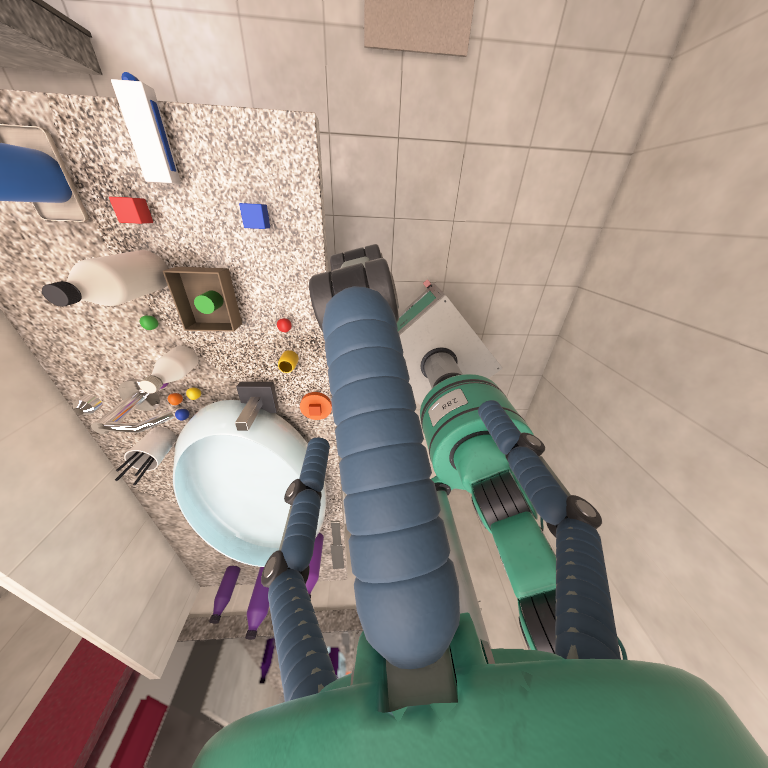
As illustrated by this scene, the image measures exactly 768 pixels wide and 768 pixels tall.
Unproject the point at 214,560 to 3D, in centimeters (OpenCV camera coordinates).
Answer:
(-85.2, 88.7, 135.9)

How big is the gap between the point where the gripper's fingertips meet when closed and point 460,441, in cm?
72.7

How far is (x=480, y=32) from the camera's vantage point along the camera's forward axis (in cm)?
103.6

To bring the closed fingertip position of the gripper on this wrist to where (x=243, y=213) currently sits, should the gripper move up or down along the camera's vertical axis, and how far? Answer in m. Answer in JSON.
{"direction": "up", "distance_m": 0.356}

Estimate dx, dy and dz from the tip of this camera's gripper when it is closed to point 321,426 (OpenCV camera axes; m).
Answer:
(-0.221, 0.146, 0.758)

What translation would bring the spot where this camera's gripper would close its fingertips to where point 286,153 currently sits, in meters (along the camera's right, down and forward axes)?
(-0.202, -0.467, 0.371)

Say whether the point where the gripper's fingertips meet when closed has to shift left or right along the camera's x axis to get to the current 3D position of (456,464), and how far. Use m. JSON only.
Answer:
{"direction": "right", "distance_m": 0.221}

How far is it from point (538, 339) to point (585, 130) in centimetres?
100.9

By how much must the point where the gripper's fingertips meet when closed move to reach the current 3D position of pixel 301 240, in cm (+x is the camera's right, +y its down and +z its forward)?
(-19.8, -33.6, 45.5)

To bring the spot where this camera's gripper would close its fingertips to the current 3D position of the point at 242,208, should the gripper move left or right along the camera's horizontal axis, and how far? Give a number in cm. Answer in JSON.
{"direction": "left", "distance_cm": 29.8}

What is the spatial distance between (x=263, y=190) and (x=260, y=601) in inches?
61.25

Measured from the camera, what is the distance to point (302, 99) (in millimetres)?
1105

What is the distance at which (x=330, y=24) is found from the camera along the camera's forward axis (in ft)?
3.295

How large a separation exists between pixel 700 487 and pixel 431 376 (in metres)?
1.074

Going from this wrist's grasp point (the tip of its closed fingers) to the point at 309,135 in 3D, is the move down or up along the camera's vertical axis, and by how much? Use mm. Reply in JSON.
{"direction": "up", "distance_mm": 492}

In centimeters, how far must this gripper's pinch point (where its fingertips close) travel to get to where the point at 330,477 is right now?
99.9

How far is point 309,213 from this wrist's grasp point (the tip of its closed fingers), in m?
0.598

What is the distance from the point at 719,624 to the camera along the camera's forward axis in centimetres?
94.7

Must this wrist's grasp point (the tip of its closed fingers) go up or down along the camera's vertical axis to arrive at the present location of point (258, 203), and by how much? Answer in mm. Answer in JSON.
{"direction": "up", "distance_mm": 394}

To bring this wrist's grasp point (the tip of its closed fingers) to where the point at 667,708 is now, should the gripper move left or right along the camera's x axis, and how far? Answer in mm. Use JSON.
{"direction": "right", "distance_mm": 28}
